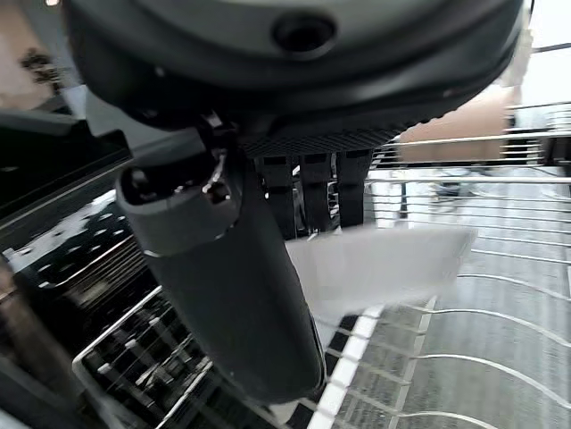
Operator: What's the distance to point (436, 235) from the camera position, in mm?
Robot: Point (436, 235) sits about 121 millimeters away.
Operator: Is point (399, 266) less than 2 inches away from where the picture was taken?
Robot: no
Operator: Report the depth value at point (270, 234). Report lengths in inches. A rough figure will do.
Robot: Its depth is about 3 inches.
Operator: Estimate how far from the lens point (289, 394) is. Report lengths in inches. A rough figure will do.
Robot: I'd estimate 3 inches.
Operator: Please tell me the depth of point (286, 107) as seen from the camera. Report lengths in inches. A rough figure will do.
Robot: Its depth is about 2 inches.
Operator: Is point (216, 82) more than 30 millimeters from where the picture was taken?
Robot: yes
